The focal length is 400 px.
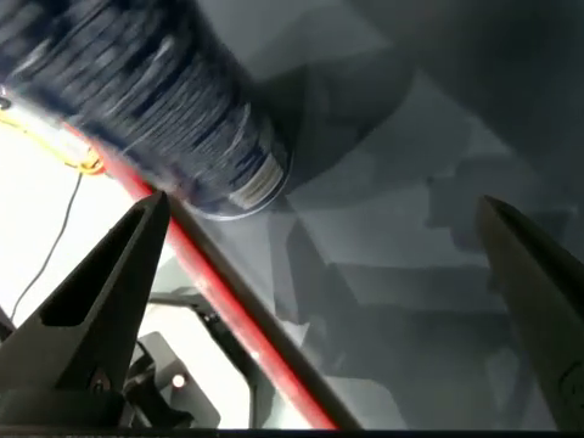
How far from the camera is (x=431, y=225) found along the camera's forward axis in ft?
0.672

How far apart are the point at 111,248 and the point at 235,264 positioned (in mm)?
115

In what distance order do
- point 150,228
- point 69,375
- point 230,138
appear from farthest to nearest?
1. point 230,138
2. point 150,228
3. point 69,375

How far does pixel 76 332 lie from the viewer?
77 mm

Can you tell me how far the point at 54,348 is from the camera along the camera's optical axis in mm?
74

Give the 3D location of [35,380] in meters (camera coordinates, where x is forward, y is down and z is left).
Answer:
(0.068, 0.027, 0.043)

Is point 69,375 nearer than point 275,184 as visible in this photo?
Yes

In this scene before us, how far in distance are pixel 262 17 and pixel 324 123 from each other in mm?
78

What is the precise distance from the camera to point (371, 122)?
21.9 centimetres

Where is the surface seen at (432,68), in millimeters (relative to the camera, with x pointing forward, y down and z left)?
(220, -83, -78)

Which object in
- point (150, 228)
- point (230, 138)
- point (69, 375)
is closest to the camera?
point (69, 375)

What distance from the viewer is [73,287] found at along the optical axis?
88 millimetres

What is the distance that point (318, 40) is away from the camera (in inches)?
9.14

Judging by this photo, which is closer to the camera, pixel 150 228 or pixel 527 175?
pixel 150 228

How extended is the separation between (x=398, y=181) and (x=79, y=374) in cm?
17.4

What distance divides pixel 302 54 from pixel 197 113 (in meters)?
0.125

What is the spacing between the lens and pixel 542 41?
8.45 inches

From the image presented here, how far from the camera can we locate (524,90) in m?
0.211

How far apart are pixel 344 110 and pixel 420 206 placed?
67 mm

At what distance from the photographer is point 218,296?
0.211 metres

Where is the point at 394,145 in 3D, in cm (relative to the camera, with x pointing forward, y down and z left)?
(21.5, -4.0, -5.5)

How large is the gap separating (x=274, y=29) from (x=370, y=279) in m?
0.155

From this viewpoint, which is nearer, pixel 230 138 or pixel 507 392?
pixel 230 138
